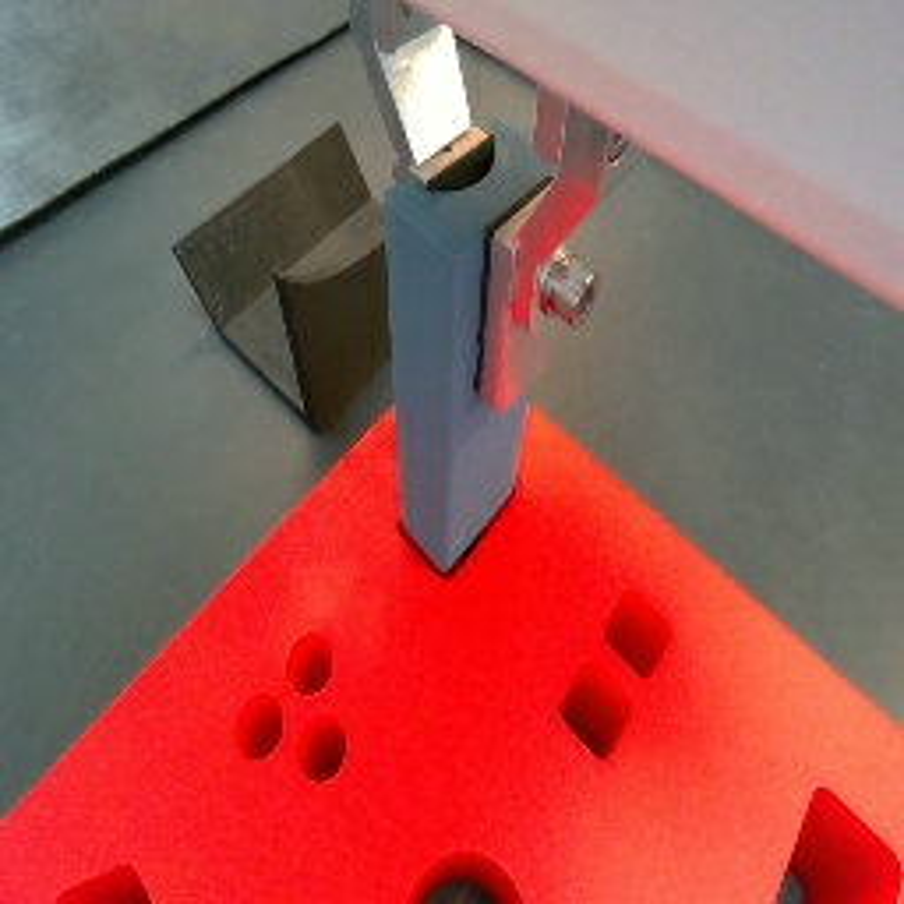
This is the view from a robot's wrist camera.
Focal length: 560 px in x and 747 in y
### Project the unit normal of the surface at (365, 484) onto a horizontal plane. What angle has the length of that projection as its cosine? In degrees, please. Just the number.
89

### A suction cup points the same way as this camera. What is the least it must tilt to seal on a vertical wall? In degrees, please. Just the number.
54

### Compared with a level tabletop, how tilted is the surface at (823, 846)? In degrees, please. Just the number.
89

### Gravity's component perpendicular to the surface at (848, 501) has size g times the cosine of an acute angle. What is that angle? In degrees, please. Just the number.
0

